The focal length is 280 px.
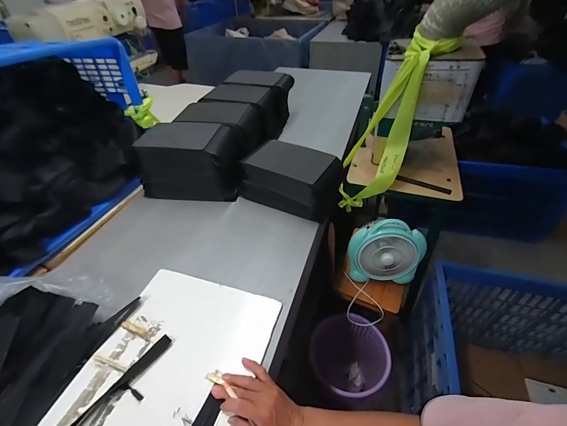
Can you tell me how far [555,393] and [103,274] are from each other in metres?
1.606

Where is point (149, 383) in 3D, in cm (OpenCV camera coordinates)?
(-23.8, 30.1, 48.8)

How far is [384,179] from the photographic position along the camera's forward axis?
82.1 cm

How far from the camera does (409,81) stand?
2.398ft

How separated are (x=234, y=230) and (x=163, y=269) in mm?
197

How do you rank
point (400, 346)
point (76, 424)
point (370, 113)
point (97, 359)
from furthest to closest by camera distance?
point (400, 346) → point (370, 113) → point (97, 359) → point (76, 424)

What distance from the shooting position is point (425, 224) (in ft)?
3.665

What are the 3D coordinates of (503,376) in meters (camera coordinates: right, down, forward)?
(0.871, 0.647, 1.092)

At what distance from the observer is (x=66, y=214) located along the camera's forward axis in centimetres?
75.6

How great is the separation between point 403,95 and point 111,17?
123.3 centimetres

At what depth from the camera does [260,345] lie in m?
0.534

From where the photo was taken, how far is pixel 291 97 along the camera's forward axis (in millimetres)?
1595

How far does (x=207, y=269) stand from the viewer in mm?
681

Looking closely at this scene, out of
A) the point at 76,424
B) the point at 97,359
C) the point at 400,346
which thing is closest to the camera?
the point at 76,424

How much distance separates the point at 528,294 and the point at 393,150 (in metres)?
0.671

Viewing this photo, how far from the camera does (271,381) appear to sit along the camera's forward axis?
18.99 inches

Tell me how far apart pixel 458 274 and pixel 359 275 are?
0.380 metres

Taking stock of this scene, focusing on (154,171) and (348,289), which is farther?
(348,289)

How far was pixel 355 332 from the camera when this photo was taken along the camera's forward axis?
1.086 m

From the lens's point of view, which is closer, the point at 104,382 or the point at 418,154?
the point at 104,382

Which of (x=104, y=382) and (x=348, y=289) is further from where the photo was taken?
(x=348, y=289)

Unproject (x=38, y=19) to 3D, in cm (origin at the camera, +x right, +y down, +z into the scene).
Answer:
(-84.7, -66.9, 95.3)

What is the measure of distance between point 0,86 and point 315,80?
4.201ft
